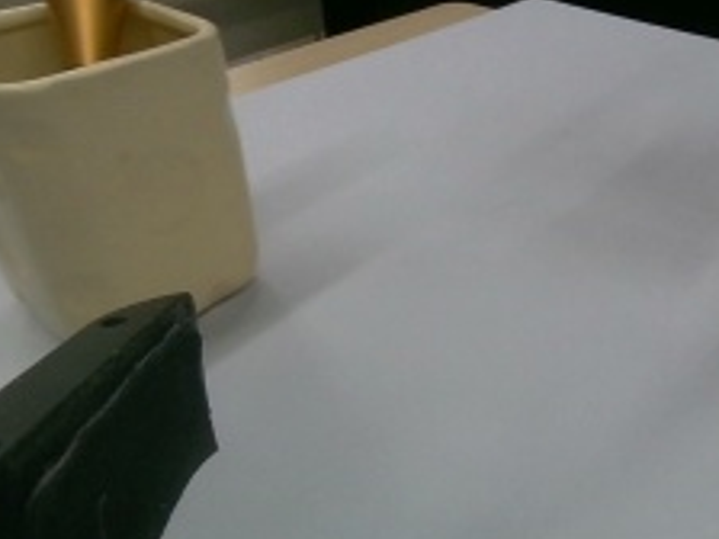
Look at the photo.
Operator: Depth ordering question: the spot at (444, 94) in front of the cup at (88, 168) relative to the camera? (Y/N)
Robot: N
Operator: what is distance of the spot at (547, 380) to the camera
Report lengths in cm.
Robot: 25.0 cm
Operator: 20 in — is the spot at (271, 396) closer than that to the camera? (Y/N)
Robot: Y
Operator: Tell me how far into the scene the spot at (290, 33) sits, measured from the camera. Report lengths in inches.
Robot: 74.7 in
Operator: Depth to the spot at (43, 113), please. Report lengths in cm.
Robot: 21.7 cm
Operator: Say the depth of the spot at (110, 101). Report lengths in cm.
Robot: 22.8 cm
